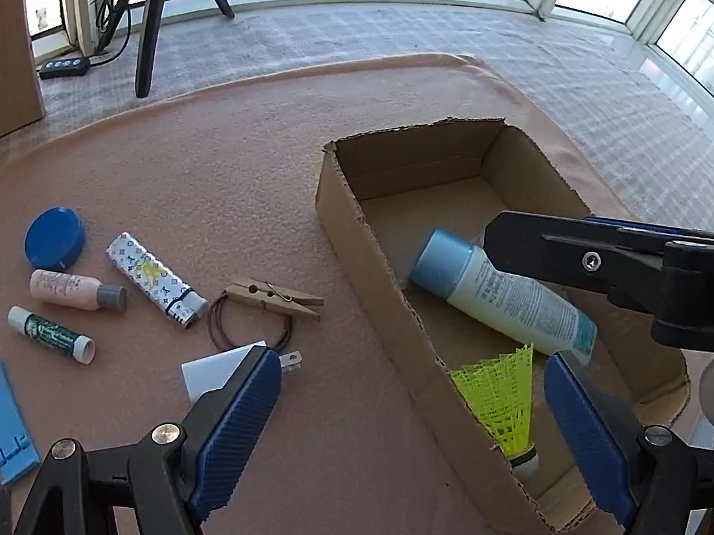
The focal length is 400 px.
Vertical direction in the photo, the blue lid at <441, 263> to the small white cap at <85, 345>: down.
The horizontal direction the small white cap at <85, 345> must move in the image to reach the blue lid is right.
